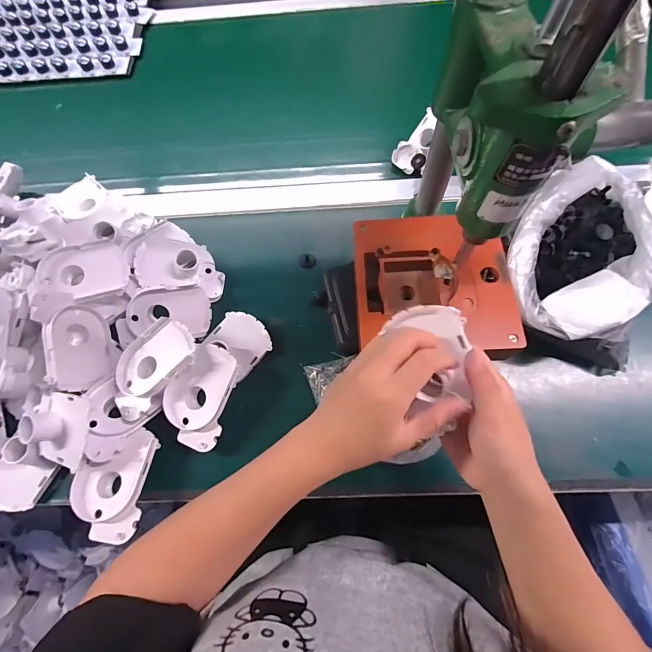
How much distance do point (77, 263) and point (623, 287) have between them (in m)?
0.56

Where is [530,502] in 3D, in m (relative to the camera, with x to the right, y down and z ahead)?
(0.143, 0.123, 0.256)

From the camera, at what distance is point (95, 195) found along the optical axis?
46.9 centimetres

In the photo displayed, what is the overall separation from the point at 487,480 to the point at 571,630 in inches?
4.60

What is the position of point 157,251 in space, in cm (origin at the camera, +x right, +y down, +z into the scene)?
(-20.0, -8.9, 42.5)

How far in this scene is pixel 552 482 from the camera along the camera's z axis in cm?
35.9

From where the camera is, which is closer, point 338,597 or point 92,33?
point 338,597

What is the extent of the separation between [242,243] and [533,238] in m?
0.34

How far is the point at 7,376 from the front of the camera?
348 mm

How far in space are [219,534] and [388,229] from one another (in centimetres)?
32.1

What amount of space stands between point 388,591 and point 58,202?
0.58m

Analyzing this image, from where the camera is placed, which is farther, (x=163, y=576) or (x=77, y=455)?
(x=77, y=455)

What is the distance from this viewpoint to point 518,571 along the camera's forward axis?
28.2 centimetres

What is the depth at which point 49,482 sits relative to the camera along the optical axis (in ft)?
1.21

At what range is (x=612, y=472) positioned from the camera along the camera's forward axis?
0.35 metres

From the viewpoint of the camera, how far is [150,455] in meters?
0.36

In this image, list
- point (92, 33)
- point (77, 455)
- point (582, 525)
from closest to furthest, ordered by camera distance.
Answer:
1. point (77, 455)
2. point (582, 525)
3. point (92, 33)

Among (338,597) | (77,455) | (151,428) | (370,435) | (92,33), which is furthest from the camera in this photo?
(92,33)

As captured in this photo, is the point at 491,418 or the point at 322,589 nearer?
the point at 491,418

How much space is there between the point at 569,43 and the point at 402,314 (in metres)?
0.18

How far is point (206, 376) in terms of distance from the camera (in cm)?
37.7

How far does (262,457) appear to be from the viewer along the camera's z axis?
29.1 cm

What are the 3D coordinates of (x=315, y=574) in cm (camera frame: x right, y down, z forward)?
(-0.9, 21.1, 31.1)
